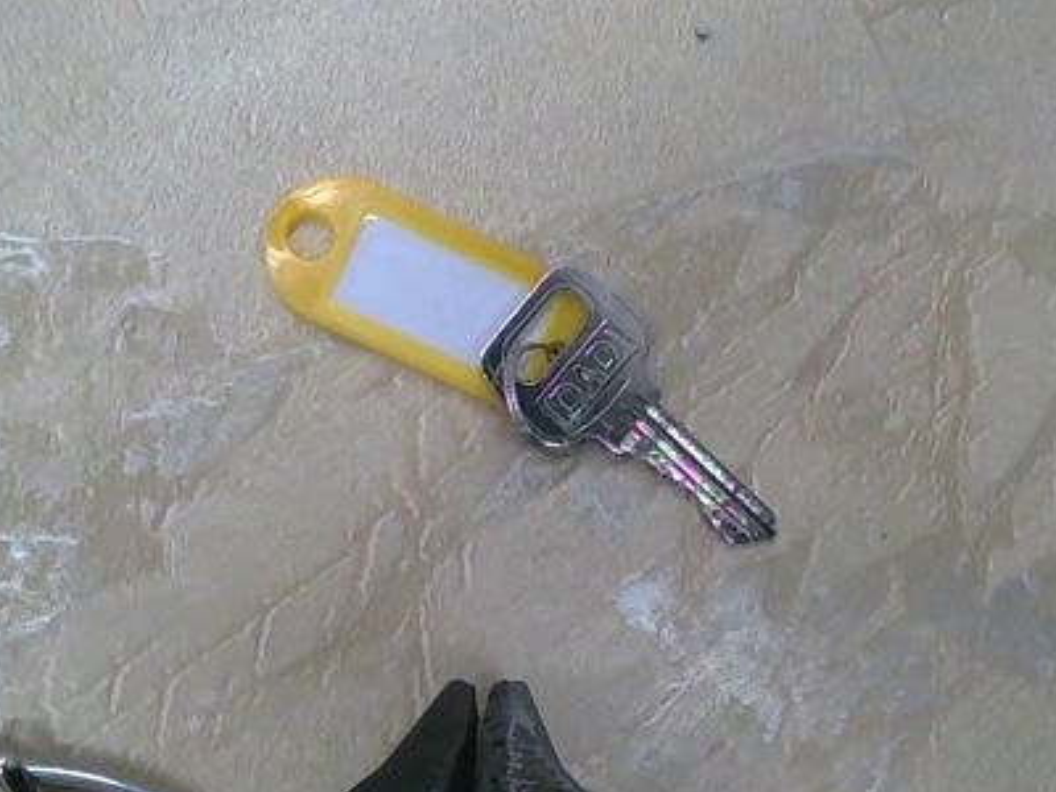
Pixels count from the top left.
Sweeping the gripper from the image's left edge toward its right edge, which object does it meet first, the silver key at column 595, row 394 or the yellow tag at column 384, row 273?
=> the yellow tag
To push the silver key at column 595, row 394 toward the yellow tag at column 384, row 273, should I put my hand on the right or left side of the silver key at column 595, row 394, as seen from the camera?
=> right
